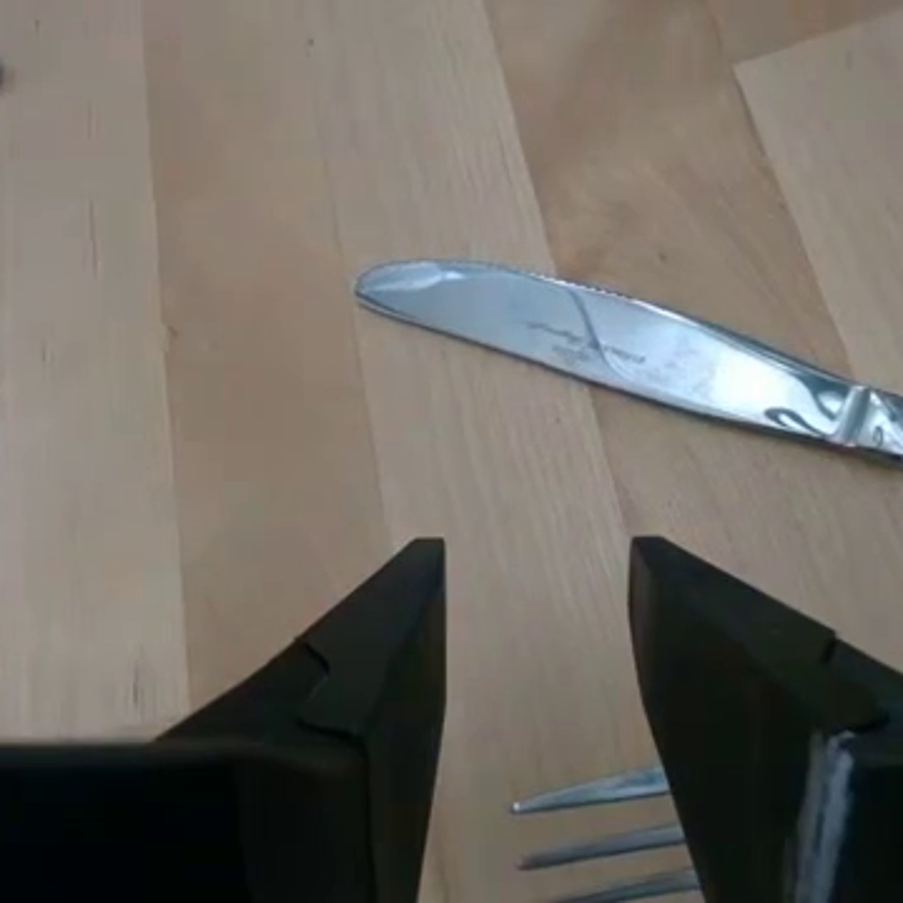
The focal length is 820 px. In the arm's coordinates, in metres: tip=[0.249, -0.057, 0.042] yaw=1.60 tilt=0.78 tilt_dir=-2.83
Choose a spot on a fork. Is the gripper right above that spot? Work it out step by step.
Fork: pixel (625, 793)
Going straight down, the gripper lands at: (580, 635)
Offset right in the image: about 0.006 m
Offset up in the image: about -0.027 m
Image right, in the arm's axes = (cos(yaw), sin(yaw)) = (cos(1.60), sin(1.60)) = (-0.029, 1.000)
Image up, in the arm's axes = (-sin(yaw), cos(yaw)) = (-1.000, -0.029)
Move = offset right * image right + offset up * image up = 0.006 * (-0.029, 1.000) + (-0.027) * (-1.000, -0.029) = (0.027, 0.007) m
Goal = tip + move = (0.249, -0.057) + (0.027, 0.007) = (0.276, -0.050) m
Distance to move = sqrt(0.027^2 + 0.007^2) = 0.028 m
Lined up (within 0.02 m)? 0.028 >= 0.02, so no
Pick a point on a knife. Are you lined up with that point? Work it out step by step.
Knife: pixel (716, 364)
Going straight down, the gripper lands at: (580, 635)
Offset right in the image: about 0.029 m
Offset up in the image: about 0.048 m
Image right, in the arm's axes = (cos(yaw), sin(yaw)) = (cos(1.60), sin(1.60)) = (-0.029, 1.000)
Image up, in the arm's axes = (-sin(yaw), cos(yaw)) = (-1.000, -0.029)
Move = offset right * image right + offset up * image up = 0.029 * (-0.029, 1.000) + 0.048 * (-1.000, -0.029) = (-0.049, 0.028) m
Goal = tip + move = (0.249, -0.057) + (-0.049, 0.028) = (0.200, -0.029) m
Distance to move = sqrt((-0.049)^2 + 0.028^2) = 0.056 m
Lined up (within 0.02 m)? 0.056 >= 0.02, so no
